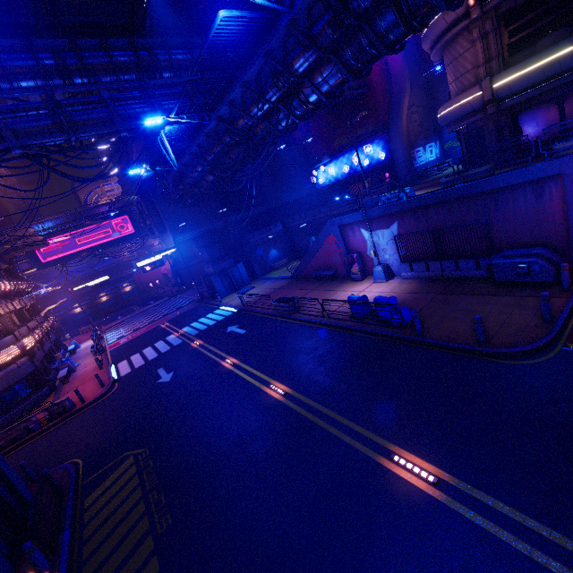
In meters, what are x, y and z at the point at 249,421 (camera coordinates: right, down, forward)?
(-1.42, 5.16, 10.96)

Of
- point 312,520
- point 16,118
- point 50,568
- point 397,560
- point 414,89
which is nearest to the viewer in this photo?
point 397,560

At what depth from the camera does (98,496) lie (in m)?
10.2

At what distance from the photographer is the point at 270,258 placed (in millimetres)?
35531

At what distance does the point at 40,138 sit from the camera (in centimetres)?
1433

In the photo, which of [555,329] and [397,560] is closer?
[397,560]

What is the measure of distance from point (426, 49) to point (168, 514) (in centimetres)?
2713

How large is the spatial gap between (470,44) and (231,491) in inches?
939

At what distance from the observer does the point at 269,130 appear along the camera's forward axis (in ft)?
50.4

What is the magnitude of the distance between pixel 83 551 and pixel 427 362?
40.0 ft

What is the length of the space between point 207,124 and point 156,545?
694 inches

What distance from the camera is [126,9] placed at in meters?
15.1

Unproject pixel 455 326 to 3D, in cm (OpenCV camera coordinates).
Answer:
(674, 159, 1144)

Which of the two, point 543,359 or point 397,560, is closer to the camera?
point 397,560

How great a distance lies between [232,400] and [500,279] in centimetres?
1311

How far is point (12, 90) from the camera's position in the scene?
13742 millimetres

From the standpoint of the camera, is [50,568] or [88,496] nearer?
[50,568]

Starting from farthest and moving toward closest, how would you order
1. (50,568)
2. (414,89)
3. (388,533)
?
(414,89) > (50,568) > (388,533)

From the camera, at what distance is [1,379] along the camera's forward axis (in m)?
19.5

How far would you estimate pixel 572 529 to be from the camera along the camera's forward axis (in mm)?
5031

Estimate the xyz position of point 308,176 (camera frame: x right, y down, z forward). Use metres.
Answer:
(2.93, -14.64, 38.25)

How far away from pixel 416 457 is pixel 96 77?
22911mm

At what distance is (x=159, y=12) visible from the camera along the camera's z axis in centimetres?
1602
